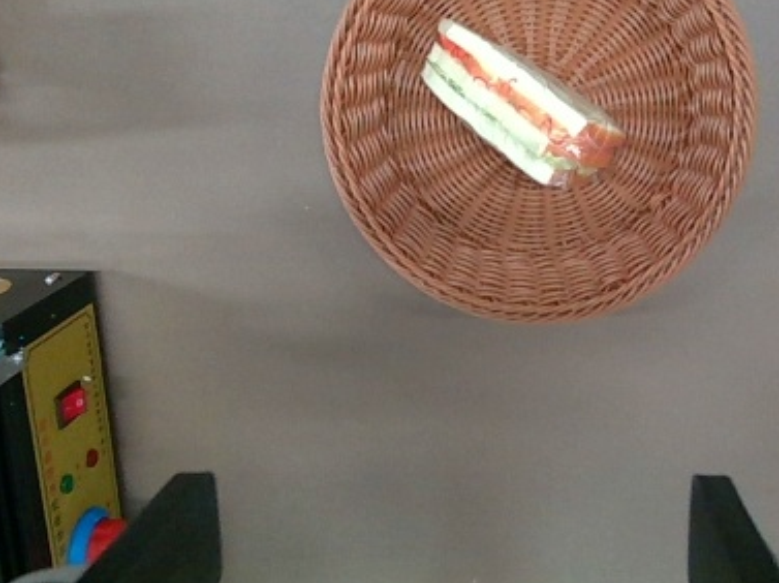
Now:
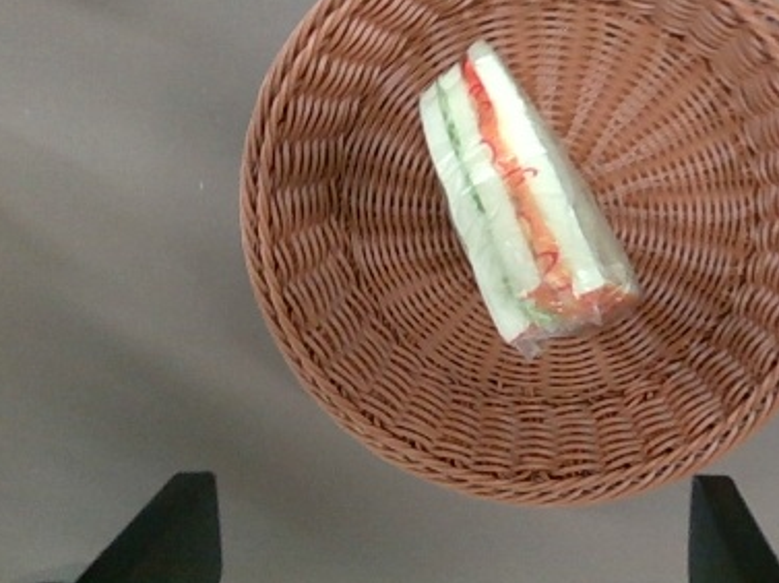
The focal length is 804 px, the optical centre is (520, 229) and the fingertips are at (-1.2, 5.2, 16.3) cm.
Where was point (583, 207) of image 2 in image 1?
[557, 88]
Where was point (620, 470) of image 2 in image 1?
[667, 254]
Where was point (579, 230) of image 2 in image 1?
[559, 100]
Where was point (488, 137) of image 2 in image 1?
[477, 74]
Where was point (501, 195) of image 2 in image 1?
[501, 104]
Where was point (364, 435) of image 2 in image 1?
[490, 312]
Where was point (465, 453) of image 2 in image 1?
[562, 294]
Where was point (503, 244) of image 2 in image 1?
[516, 131]
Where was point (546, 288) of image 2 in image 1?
[554, 142]
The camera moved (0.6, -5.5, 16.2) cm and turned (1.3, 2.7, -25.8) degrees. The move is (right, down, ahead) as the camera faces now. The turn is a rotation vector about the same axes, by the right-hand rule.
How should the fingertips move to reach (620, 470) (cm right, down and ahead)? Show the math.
In image 1: (667, 254)
Lens distortion: small
Without the rotation = (667, 254) rotated by (-1.3, -2.7, 25.8) degrees = (600, 324)
Parallax in y = 324 - 470 = -146 px
Pixels from centre = 324 - 229 = 95 px
Depth = (focal length * move down - pixels from centre * move ahead) / parallax = (804 * (-5.5) - 95 * 16.2) / (-146) = (-4422 - 1539) / (-146) = -5961 / (-146) = 40.8 cm
Right of the camera = (x - centre x) * depth / focal length = (620 - 520) * 40.8 / 804 = 5.1 cm
Down from the camera = (y - centre y) * depth / focal length = (470 - 229) * 40.8 / 804 = 12.2 cm
From the fingertips = (right, down, depth) - fingertips = (5.1, 12.2, 40.8) - (-1.2, 5.2, 16.3) = (6.3, 7.0, 24.5) cm
Is that point where the fingertips would close? no
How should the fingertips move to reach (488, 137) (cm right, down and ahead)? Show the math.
In image 1: (477, 74)
Lens distortion: small
Without the rotation = (477, 74) rotated by (-1.3, -2.7, 25.8) degrees = (508, 80)
Parallax in y = 80 - 137 = -57 px
Pixels from centre = 80 - 229 = -149 px
Depth = (focal length * move down - pixels from centre * move ahead) / parallax = (804 * (-5.5) - (-149) * 16.2) / (-57) = (-4422 - (-2413.8)) / (-57) = -2008.2 / (-57) = 35.2 cm
Right of the camera = (x - centre x) * depth / focal length = (488 - 520) * 35.2 / 804 = -1.4 cm
Down from the camera = (y - centre y) * depth / focal length = (137 - 229) * 35.2 / 804 = -4.0 cm
From the fingertips = (right, down, depth) - fingertips = (-1.4, -4.0, 35.2) - (-1.2, 5.2, 16.3) = (-0.2, -9.2, 18.9) cm
Is that point where the fingertips would close? no
